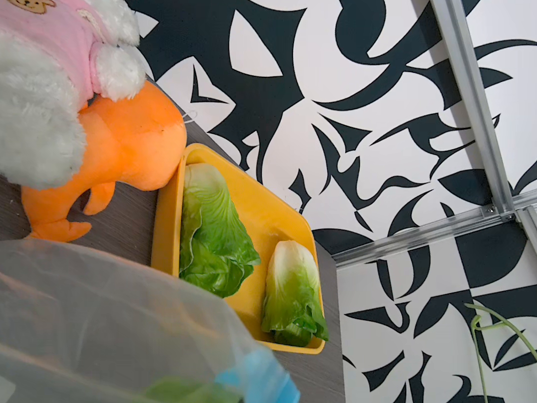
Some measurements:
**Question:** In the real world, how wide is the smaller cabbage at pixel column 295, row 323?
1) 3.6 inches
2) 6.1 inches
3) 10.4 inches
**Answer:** 1

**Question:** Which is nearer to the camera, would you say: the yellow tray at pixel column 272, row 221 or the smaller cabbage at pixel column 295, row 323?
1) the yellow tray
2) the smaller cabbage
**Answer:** 2

